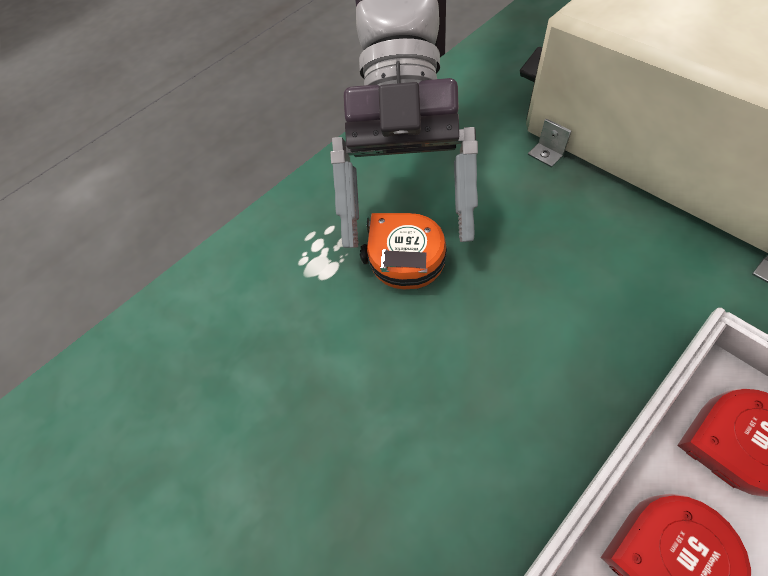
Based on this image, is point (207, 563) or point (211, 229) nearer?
point (207, 563)

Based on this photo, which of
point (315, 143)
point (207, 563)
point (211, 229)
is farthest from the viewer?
point (315, 143)

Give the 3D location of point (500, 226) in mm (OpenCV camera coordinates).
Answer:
(115, -61, 431)

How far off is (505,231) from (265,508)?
0.32m

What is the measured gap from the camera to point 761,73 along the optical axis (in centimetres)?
31.4

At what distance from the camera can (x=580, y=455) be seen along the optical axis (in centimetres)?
32.4

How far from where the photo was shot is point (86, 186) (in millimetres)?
1689

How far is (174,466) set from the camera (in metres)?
0.35

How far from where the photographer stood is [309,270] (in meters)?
0.43

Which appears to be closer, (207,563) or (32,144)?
(207,563)

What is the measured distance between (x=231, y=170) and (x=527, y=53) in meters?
1.34

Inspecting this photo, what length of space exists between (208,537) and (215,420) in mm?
86

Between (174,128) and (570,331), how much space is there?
6.205 feet

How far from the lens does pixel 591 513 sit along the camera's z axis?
276mm

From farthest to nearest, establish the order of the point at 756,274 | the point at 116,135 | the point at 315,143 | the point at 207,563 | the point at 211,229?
the point at 116,135 → the point at 315,143 → the point at 211,229 → the point at 756,274 → the point at 207,563

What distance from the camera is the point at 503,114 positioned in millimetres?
506

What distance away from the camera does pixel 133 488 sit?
0.35m

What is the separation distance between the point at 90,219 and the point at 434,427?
5.641 feet

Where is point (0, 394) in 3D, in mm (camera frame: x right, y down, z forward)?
(-1136, 316, 1294)

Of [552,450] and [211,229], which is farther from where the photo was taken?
[211,229]

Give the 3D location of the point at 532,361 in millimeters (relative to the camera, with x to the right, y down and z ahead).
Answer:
(123, 61, 362)

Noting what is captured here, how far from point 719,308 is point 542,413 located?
155 millimetres

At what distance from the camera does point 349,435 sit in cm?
34.9
